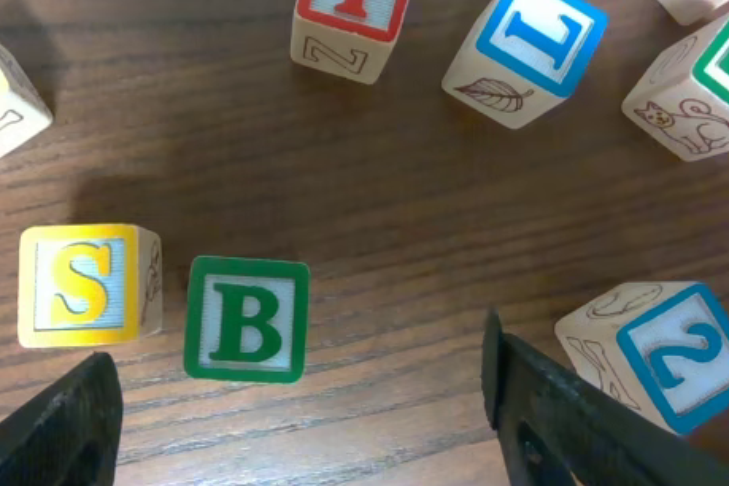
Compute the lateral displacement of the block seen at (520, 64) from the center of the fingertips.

right: 2.5 in

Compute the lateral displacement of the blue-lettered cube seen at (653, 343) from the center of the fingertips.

right: 3.7 in

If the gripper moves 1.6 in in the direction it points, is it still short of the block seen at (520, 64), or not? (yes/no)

yes

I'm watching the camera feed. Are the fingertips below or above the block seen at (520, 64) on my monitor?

below

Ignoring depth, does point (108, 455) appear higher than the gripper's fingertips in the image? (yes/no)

no

